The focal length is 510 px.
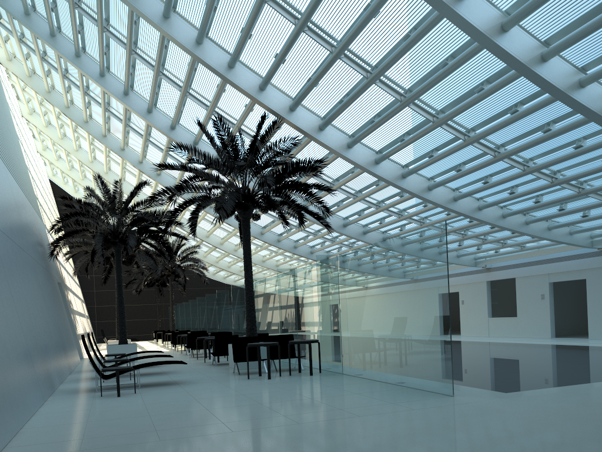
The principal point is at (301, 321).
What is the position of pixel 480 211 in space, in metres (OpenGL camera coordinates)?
(5.66, 3.47, -16.19)

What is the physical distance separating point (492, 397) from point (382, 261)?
327 centimetres

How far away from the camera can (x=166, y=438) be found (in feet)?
19.0

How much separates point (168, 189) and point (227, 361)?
575cm

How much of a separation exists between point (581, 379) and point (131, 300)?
38.0m

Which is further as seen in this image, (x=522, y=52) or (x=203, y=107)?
(x=203, y=107)

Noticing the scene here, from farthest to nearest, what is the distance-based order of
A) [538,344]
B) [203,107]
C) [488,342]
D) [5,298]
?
[488,342] → [538,344] → [203,107] → [5,298]

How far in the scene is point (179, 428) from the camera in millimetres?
6321

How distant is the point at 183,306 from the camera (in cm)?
3252

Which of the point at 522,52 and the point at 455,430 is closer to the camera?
the point at 455,430

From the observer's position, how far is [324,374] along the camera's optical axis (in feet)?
36.9

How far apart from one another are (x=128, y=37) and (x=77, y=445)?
13367 mm

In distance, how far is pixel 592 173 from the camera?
12395 mm

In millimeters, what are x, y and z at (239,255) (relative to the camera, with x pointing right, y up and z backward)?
(-3851, 4155, -32129)

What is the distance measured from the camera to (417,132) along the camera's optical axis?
12.9 meters

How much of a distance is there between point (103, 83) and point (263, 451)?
17.5 metres

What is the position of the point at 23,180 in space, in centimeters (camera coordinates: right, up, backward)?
(-955, 485, -1763)

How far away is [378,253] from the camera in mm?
9620

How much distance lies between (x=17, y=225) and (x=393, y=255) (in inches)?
366

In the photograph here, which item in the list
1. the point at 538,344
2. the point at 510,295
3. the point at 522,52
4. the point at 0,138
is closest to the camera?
the point at 522,52

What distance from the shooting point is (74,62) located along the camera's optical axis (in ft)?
58.3

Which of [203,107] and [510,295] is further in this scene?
[510,295]

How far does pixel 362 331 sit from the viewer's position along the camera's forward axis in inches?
409
